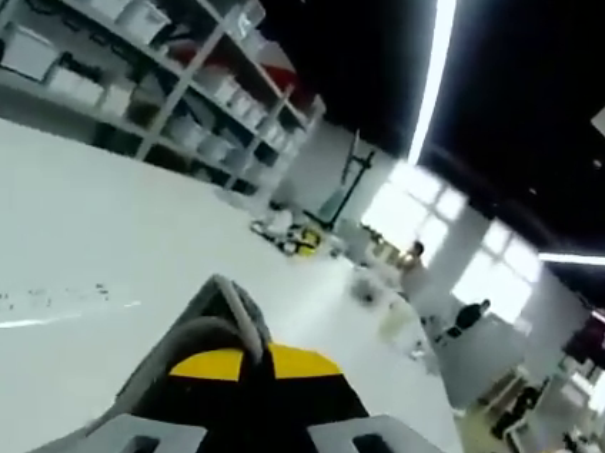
Comparing the white table seen at <3, 200> with the spot at <54, 126>, the nearer to the camera is the white table seen at <3, 200>.
The distance from the camera to the spot at <474, 271> is 5.05 meters.
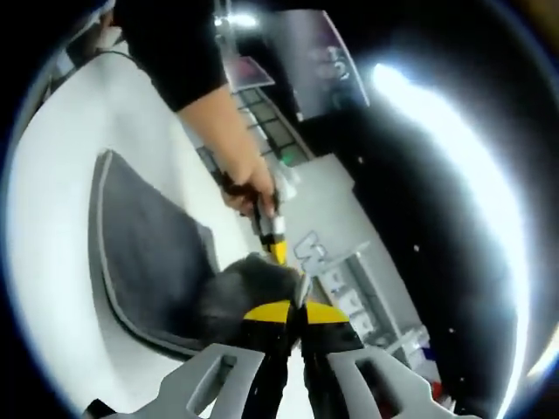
Comparing the spot at <164, 304> with the spot at <351, 254>, the nearer to the camera is the spot at <164, 304>.
The distance from the camera to the grey towel seen at <148, 254> is 0.17 meters.
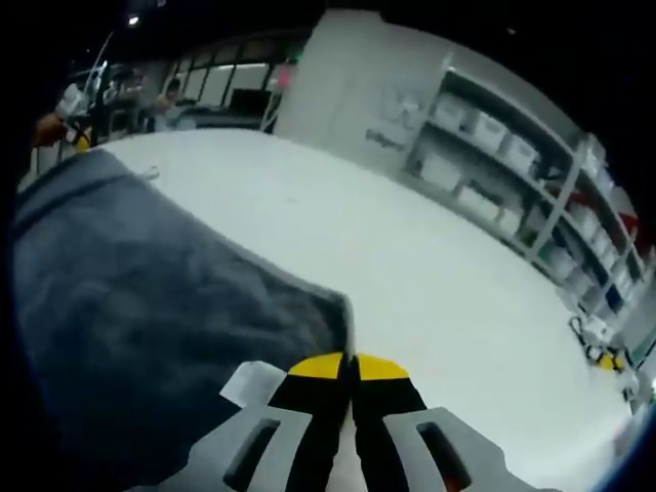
Comparing the spot at <489, 196> with the white table seen at <410, 277>, the nearer to the camera is the white table seen at <410, 277>.
The distance from the camera to the spot at <474, 400> is 0.11 meters.
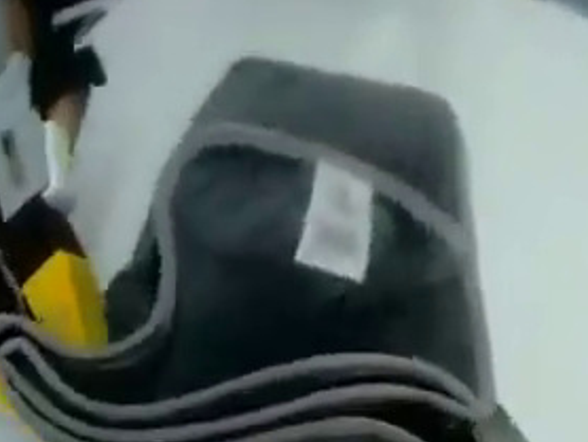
The distance from the camera to the spot at <447, 123> is 0.33 meters.
